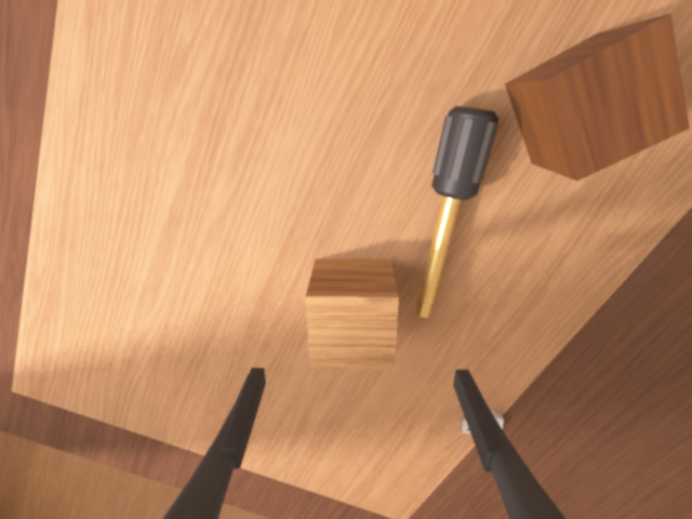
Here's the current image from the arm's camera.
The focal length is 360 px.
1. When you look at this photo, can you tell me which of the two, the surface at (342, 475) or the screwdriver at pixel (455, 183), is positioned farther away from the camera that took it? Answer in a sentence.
In this photo, of the surface at (342, 475) and the screwdriver at pixel (455, 183), the more distant one is the surface at (342, 475).
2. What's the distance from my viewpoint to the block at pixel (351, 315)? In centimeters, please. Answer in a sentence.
The block at pixel (351, 315) appears at a camera distance of 18.7cm.
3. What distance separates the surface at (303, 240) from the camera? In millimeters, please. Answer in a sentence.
The distance from the camera to the surface at (303, 240) is 221mm.
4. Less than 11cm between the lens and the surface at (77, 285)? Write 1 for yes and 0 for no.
0
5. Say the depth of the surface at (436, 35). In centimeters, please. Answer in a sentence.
In camera coordinates, the surface at (436, 35) has a depth of 17.6cm.
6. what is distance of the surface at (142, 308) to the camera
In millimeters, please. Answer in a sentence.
From the viewpoint of this photo, the surface at (142, 308) is 245mm away.
